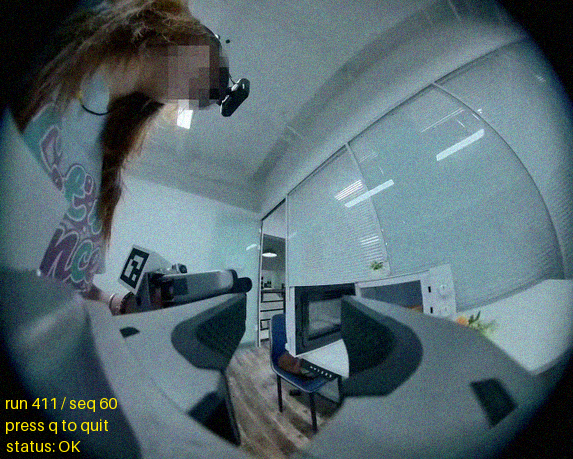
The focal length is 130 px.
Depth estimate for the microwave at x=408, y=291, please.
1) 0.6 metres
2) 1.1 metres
1) 0.6 metres
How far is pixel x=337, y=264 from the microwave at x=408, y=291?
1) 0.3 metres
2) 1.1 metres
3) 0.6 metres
3) 0.6 metres
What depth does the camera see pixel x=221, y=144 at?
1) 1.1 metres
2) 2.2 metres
2) 2.2 metres
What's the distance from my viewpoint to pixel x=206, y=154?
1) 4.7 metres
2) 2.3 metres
2) 2.3 metres
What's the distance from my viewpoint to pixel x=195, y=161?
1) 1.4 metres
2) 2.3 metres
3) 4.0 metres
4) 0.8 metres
2) 2.3 metres
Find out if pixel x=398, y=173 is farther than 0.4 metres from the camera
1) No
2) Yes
2) Yes
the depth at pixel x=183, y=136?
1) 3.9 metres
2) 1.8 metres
2) 1.8 metres
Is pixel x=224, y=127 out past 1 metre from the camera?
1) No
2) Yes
2) Yes
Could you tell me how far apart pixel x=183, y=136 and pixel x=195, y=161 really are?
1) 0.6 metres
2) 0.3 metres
1) 0.6 metres
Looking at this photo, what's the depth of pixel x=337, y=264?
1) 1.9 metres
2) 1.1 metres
2) 1.1 metres
